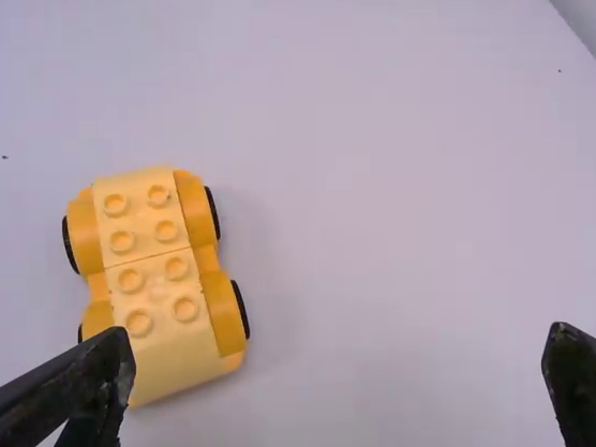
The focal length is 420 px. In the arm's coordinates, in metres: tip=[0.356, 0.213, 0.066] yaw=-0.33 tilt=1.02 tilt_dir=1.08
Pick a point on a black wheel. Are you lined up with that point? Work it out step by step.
Black wheel: pixel (236, 291)
Going straight down, the gripper lands at: (281, 396)
Error right in the image ≈ -0.025 m
Error up in the image ≈ 0.036 m
Image right, in the arm's axes = (cos(yaw), sin(yaw)) = (cos(-0.33), sin(-0.33)) = (0.946, -0.324)
Image up, in the arm's axes = (-sin(yaw), cos(yaw)) = (0.324, 0.946)
Move = error right × image right + error up × image up = -0.025 × (0.946, -0.324) + 0.036 × (0.324, 0.946) = (-0.012, 0.042) m
Goal = tip + move = (0.356, 0.213) + (-0.012, 0.042) = (0.344, 0.255) m
Length of the move = √((-0.012)² + 0.042²) = 0.044 m
Lined up (within 0.02 m)? 0.044 ≥ 0.02, so no
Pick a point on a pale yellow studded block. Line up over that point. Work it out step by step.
Pale yellow studded block: pixel (140, 224)
Going straight down, the gripper lands at: (281, 396)
Error right in the image ≈ -0.064 m
Error up in the image ≈ 0.054 m
Image right, in the arm's axes = (cos(yaw), sin(yaw)) = (cos(-0.33), sin(-0.33)) = (0.946, -0.324)
Image up, in the arm's axes = (-sin(yaw), cos(yaw)) = (0.324, 0.946)
Move = error right × image right + error up × image up = -0.064 × (0.946, -0.324) + 0.054 × (0.324, 0.946) = (-0.043, 0.072) m
Goal = tip + move = (0.356, 0.213) + (-0.043, 0.072) = (0.313, 0.285) m
Length of the move = √((-0.043)² + 0.072²) = 0.084 m
Lined up to begin with (within 0.02 m)? 0.084 ≥ 0.02, so no
